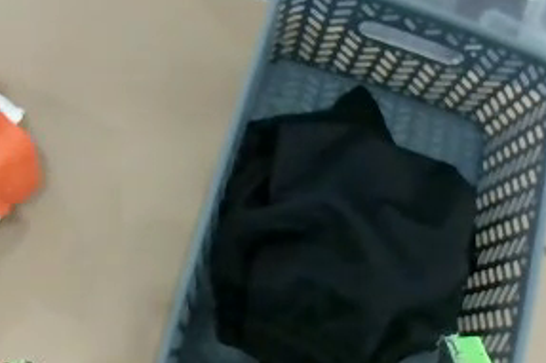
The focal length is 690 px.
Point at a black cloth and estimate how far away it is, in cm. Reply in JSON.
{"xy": [343, 230], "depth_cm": 40.3}
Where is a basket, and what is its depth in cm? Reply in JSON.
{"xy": [467, 97], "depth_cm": 55.7}
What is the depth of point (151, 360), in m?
0.504
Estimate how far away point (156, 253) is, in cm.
52.5
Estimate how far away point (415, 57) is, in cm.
52.4
